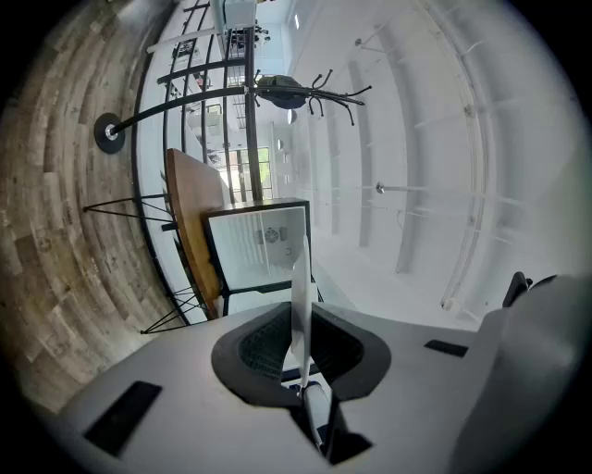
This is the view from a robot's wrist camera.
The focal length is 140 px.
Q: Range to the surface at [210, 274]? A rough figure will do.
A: I'd say 0.65 m.
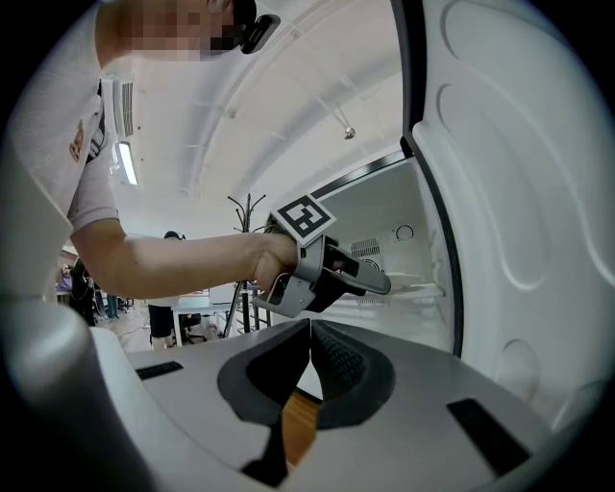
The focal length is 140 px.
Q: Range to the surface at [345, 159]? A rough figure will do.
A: I'd say 3.62 m.
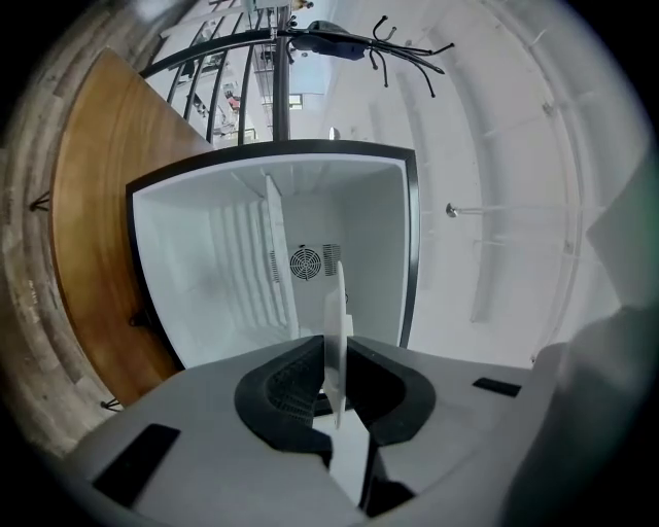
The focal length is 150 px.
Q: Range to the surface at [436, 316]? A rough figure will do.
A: I'd say 2.93 m.
